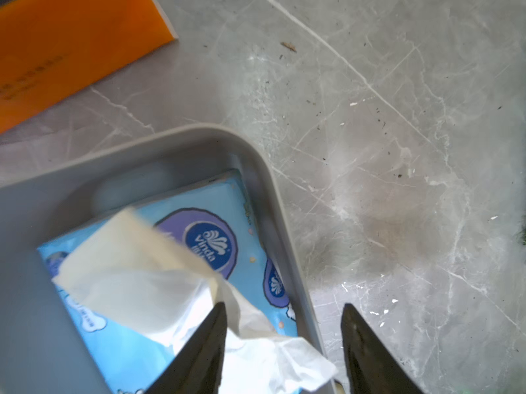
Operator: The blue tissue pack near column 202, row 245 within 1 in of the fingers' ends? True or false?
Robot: False.
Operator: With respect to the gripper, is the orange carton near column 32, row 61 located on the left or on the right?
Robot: Left.
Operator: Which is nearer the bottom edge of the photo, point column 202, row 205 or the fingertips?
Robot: The fingertips.
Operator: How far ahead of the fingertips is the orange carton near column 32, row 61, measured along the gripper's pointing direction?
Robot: 1.9 in.
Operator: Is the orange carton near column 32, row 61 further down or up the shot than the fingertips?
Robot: Up.
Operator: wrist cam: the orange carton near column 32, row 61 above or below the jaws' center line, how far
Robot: Up: 3.6 in.
